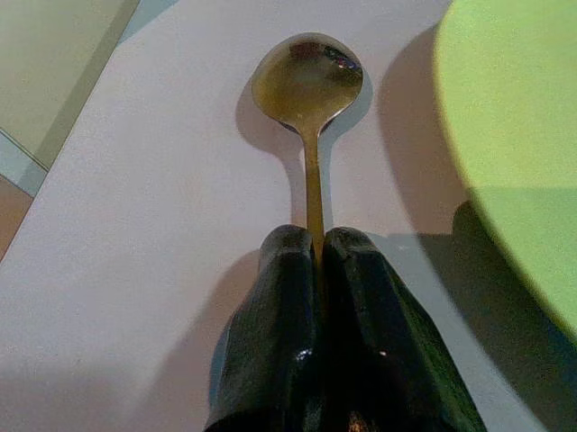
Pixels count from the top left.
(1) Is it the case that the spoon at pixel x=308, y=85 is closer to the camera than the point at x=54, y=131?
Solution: Yes.
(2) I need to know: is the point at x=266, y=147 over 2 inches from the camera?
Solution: Yes.
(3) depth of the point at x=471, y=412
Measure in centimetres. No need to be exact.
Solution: Maybe 6 centimetres.
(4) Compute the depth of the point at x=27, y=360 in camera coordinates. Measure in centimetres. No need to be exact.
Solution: The depth is 10 centimetres.
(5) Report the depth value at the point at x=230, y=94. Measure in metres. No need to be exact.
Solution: Roughly 0.15 metres.
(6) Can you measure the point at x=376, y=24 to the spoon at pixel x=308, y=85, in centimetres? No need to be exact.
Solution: Looks like 5 centimetres.
